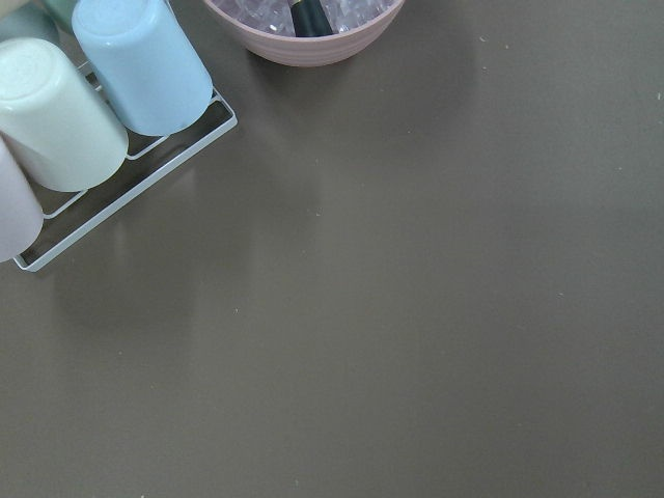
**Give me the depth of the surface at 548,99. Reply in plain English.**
Relative to the camera, the surface at 548,99 sits at a depth of 46.6cm.

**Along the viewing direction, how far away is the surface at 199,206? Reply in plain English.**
In camera coordinates, the surface at 199,206 has a depth of 43.4cm.

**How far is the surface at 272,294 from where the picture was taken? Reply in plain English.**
The z-distance from the camera to the surface at 272,294 is 42.1cm.

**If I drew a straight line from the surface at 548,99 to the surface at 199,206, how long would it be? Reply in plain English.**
The surface at 548,99 and the surface at 199,206 are 34.6cm apart.

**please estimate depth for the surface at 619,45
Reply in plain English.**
In this image, the depth of the surface at 619,45 is roughly 48.0cm.

